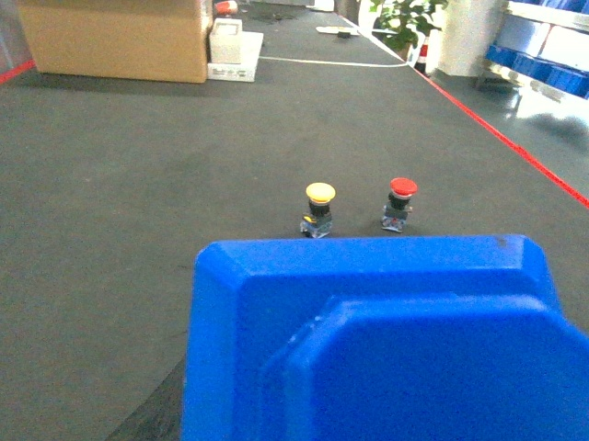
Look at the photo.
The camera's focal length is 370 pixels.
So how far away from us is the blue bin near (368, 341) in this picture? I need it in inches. about 2.1 in
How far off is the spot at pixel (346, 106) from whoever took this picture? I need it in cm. about 105.3 cm
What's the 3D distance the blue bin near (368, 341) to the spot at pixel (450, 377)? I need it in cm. about 1.5 cm
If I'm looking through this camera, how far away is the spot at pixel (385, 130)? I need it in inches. about 36.9 in
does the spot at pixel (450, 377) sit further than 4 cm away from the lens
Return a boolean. true
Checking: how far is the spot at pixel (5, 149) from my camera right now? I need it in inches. about 27.6 in
